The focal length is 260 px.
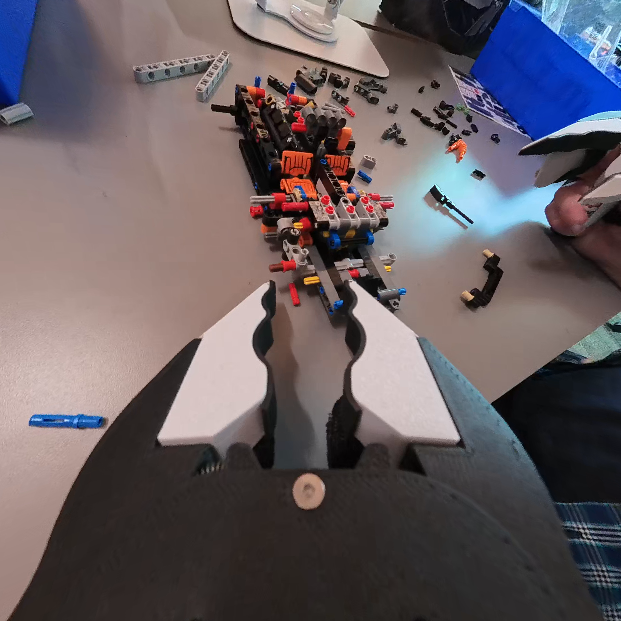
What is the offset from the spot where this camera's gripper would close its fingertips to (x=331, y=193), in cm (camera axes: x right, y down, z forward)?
(1.4, -6.5, 2.8)

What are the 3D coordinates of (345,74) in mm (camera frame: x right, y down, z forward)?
(47, -316, 349)

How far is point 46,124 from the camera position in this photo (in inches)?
6.80

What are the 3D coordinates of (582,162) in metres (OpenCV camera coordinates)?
(0.281, -0.154, 0.270)

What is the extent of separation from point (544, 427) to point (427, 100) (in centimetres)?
45.9

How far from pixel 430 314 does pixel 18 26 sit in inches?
14.15

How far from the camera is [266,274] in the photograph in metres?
0.18

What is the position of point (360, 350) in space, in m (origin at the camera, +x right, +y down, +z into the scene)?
(0.018, 0.014, 0.091)

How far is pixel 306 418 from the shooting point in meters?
0.14

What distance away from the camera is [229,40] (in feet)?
0.96

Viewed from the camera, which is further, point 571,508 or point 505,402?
point 505,402

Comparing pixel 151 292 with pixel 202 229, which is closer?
pixel 151 292

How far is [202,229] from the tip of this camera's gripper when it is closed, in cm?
8.7

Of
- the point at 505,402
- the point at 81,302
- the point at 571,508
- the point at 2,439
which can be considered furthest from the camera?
the point at 505,402

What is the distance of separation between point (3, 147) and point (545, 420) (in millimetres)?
437

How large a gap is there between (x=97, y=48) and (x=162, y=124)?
97mm

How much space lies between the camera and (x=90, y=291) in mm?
138

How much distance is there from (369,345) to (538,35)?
2.206 feet

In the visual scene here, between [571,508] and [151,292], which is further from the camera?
[571,508]

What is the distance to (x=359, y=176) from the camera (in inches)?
10.19

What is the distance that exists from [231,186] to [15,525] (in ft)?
0.69

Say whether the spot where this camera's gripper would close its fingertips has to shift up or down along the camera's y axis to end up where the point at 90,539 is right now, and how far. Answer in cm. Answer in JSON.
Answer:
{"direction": "down", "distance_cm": 5.6}

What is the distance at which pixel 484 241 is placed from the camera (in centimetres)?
28.0

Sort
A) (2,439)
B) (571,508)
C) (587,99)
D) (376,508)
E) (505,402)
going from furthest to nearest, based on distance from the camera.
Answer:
(587,99) > (505,402) > (571,508) > (2,439) > (376,508)

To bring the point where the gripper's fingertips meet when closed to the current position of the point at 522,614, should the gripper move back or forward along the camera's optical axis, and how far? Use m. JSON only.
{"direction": "back", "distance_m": 0.115}

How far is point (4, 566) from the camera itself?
91mm

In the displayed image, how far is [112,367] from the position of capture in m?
0.13
